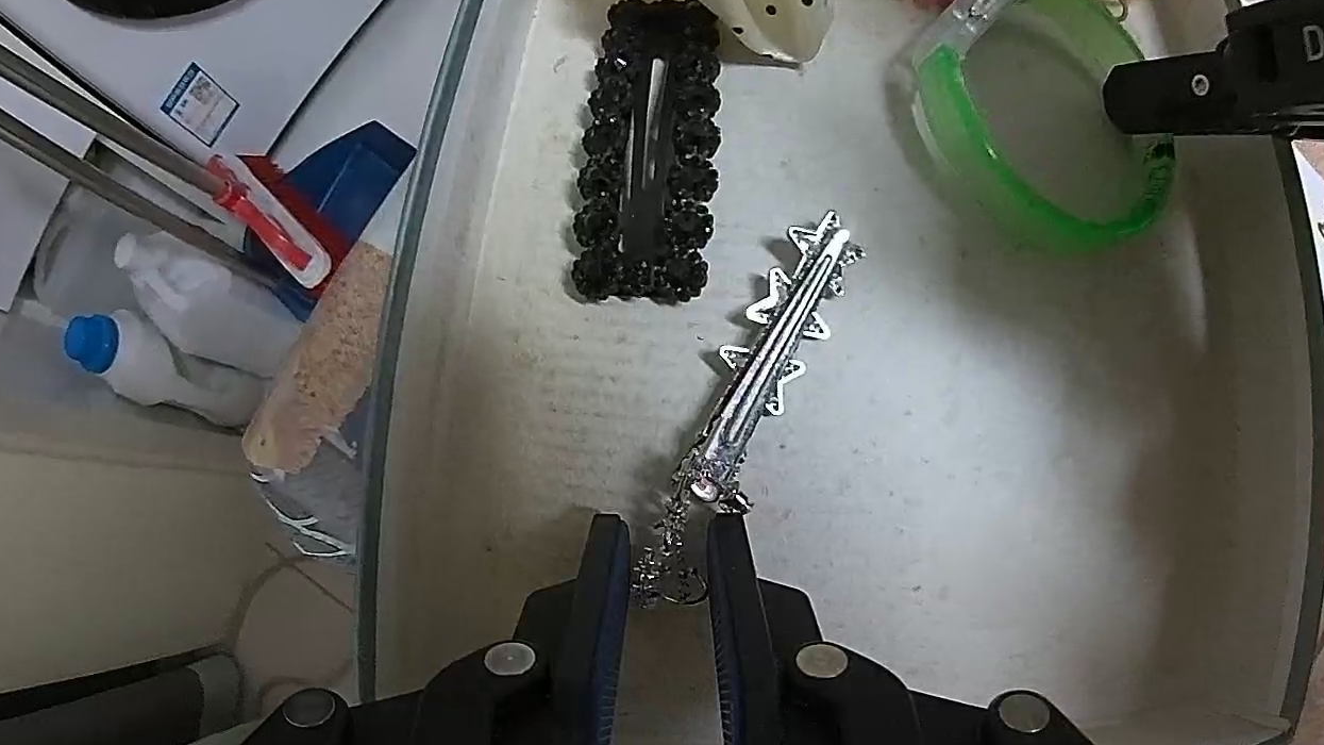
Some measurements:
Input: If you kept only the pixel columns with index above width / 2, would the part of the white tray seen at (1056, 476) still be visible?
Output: Yes.
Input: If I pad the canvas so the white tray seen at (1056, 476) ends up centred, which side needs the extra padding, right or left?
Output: Right.
